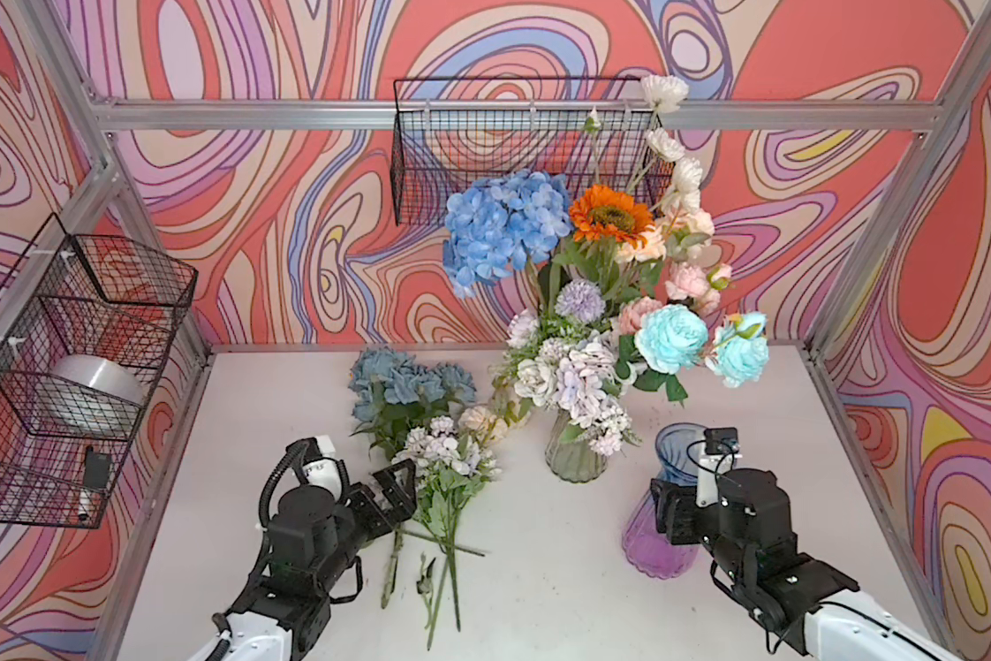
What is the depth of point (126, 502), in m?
1.02
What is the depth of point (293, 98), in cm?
92.5
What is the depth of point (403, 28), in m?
0.87
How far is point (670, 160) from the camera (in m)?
0.78
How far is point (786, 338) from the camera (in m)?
1.30
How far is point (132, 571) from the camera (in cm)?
97.6
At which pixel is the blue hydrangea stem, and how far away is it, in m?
(500, 224), 0.722 m
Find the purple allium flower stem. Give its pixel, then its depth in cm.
(579, 300), 82.2 cm
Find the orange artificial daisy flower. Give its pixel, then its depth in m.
(601, 210), 0.771 m
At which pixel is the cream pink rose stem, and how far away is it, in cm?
(679, 233), 85.3 cm
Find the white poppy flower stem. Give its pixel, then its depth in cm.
(663, 91), 76.7 cm
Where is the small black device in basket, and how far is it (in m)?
(96, 470), 0.741 m
